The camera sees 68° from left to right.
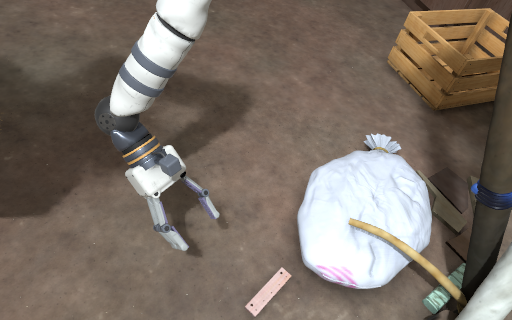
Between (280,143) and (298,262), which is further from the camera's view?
(280,143)

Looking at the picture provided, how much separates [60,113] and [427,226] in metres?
0.98

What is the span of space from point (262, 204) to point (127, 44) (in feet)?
2.49

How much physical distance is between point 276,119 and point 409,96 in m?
0.53

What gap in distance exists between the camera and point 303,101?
123.3 cm

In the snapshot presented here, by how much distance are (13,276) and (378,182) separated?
79.4cm

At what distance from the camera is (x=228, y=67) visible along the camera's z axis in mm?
1291

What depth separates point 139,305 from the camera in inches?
28.72

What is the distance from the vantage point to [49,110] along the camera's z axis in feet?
3.37

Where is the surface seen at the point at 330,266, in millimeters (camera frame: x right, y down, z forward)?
(152, 217, 776)

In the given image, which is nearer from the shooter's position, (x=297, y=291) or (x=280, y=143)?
(x=297, y=291)

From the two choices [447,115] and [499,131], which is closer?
[499,131]

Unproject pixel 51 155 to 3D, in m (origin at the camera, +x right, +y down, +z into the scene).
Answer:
(-0.501, -0.011, 0.930)

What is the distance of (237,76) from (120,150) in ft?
2.36

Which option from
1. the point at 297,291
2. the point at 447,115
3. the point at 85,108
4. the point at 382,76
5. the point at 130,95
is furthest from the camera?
the point at 382,76

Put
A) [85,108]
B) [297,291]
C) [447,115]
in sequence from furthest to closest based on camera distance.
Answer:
[447,115]
[85,108]
[297,291]

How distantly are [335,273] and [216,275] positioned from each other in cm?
24.5

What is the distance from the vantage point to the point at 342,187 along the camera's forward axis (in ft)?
2.88

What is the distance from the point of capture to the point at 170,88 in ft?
3.84

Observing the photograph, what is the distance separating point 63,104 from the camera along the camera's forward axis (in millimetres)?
1051

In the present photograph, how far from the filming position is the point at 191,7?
0.50 metres

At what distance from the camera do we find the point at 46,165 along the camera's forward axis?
2.980 ft

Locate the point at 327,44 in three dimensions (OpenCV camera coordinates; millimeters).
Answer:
(282, -456, 1500)
